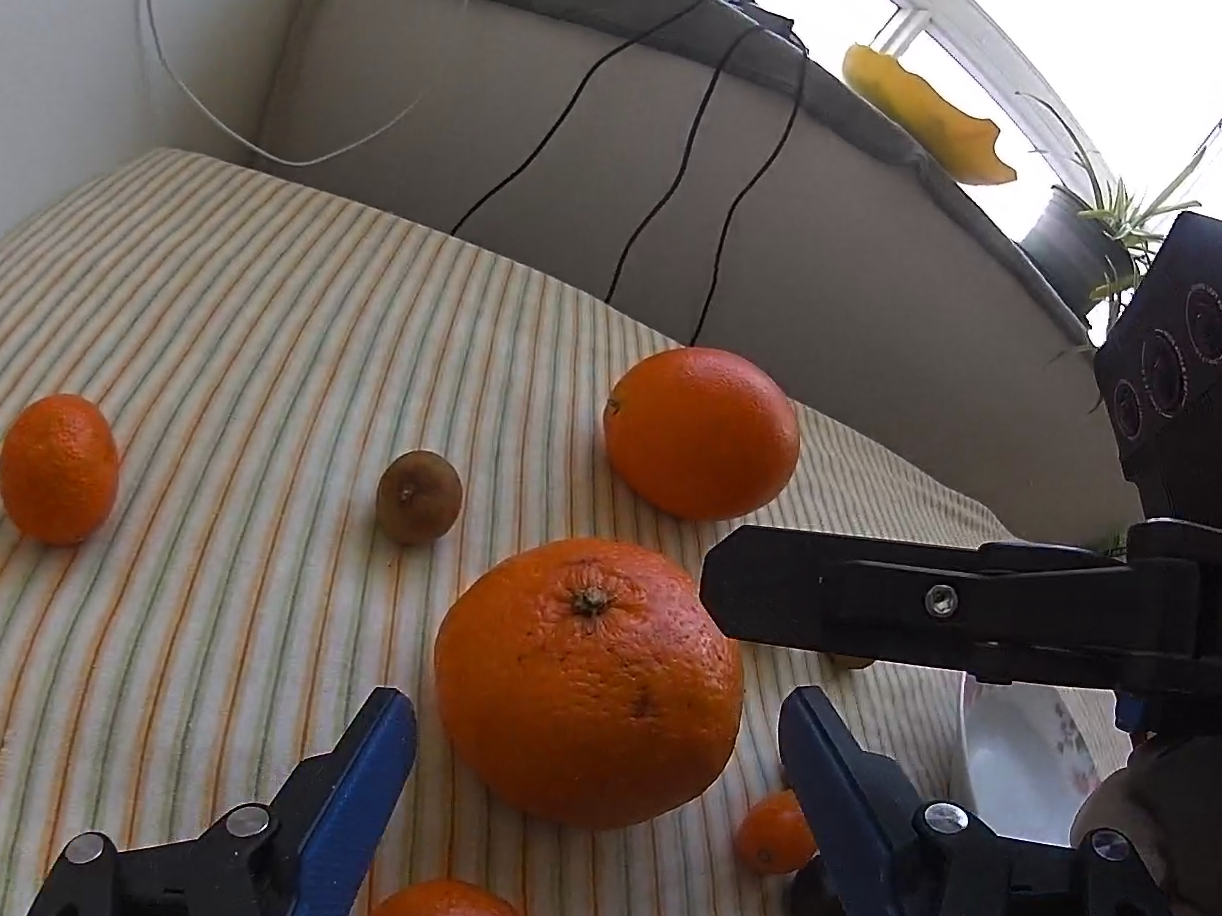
the brown longan-looking fruit at [417, 496] physical width: 2.5 centimeters.
the smoother orange at [701, 432] aperture needed: 7.3 centimeters.
far object the big bumpy orange at [585, 680] vs the brown longan-looking fruit at [417, 496]: The brown longan-looking fruit.
the striped tablecloth at [211, 387] distance to camera: 16.2 centimeters.
